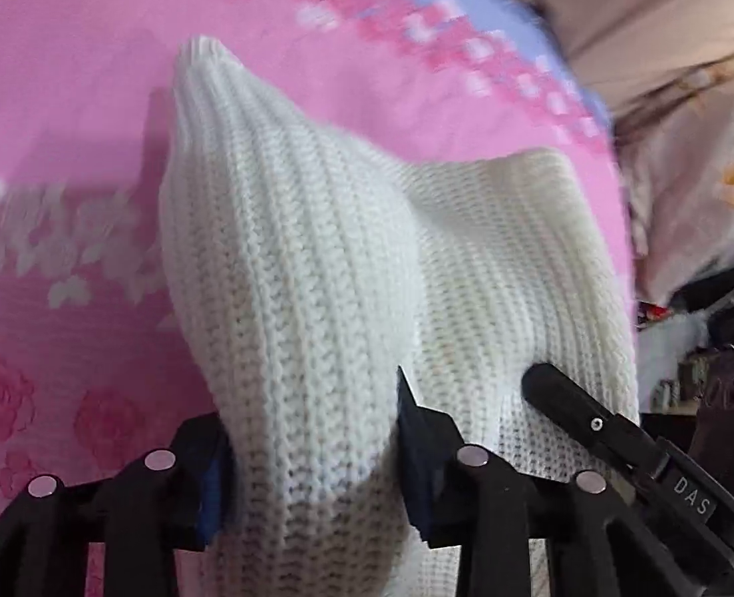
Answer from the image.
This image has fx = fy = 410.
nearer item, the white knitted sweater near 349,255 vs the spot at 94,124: the white knitted sweater near 349,255
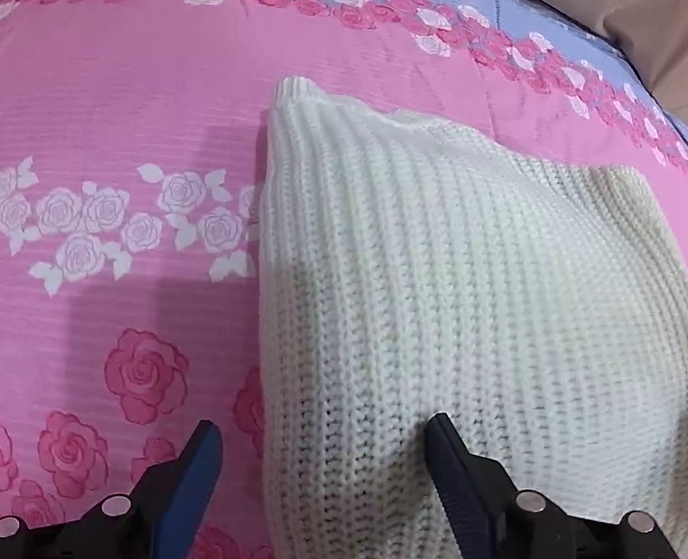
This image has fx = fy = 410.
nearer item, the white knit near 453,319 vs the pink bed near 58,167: the white knit
